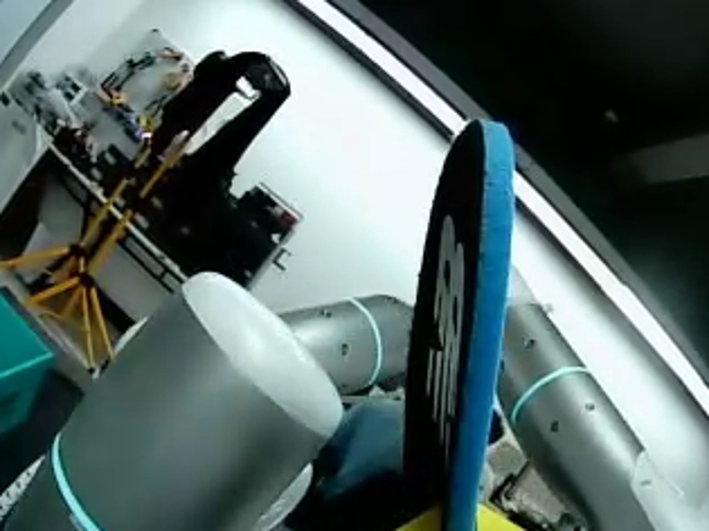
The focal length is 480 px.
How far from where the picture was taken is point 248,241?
2.688 metres

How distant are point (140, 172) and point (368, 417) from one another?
1835 millimetres

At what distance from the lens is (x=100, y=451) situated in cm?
16.6

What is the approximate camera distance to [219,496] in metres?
0.169

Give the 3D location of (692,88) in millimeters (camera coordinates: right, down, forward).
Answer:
(1734, -1043, 1976)

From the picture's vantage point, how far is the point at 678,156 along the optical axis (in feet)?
7.007

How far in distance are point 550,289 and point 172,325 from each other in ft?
11.251

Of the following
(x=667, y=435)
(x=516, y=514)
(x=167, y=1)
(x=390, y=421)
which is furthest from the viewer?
(x=667, y=435)

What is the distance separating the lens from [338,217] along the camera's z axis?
3121mm

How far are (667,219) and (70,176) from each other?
14.053 ft

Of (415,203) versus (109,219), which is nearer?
(109,219)

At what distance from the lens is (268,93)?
2.297 meters

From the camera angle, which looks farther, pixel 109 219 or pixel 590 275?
pixel 590 275

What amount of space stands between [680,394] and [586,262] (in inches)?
65.79

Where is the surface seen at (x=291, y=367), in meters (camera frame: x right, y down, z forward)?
(-0.026, 0.040, 0.185)

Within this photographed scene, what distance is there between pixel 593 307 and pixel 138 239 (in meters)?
3.188

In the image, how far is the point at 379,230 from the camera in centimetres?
314.6

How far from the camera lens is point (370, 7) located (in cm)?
280.8

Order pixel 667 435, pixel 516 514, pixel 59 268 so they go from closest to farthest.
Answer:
pixel 59 268, pixel 516 514, pixel 667 435

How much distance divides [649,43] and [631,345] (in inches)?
94.55

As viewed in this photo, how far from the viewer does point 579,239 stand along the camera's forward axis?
9.664ft

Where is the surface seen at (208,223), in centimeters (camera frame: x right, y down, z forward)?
(-84.6, -25.0, 264.5)

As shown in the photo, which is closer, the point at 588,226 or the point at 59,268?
the point at 59,268
